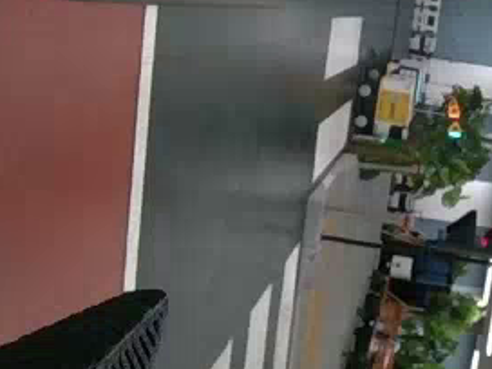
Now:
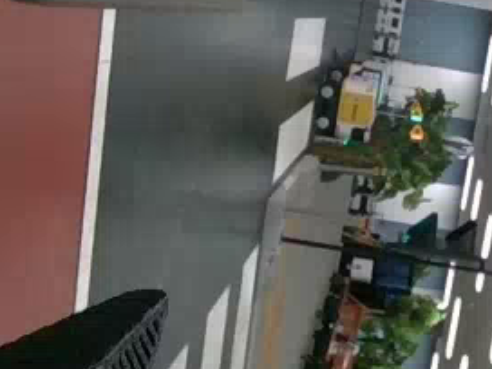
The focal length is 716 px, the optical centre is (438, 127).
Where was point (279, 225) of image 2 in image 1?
[319, 223]
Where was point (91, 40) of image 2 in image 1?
[134, 39]
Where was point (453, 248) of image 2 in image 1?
out of view
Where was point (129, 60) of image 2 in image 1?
[171, 61]
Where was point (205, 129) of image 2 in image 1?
[245, 128]
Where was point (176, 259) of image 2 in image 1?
[219, 257]
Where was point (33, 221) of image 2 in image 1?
[81, 220]
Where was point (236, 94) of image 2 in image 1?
[275, 94]
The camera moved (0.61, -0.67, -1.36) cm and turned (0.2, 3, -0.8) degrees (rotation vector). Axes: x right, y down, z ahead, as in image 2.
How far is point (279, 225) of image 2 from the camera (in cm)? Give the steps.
In image 1: (319, 223)
Lens distortion: small
Corrected for the turn = (319, 223) rotated by (-0.2, -3, 0.8) degrees = (279, 225)
Parallax in x = 279 - 279 = 0 px, too small to triangulate
Estimated depth ~ 624.9 cm
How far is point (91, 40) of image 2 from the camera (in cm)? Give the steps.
In image 1: (134, 39)
Lens distortion: small
Corrected for the turn = (134, 39) rotated by (-0.2, -3, 0.8) degrees = (90, 35)
Parallax in y = 35 - 40 = -5 px, too small to triangulate
Estimated depth ~ 240.8 cm
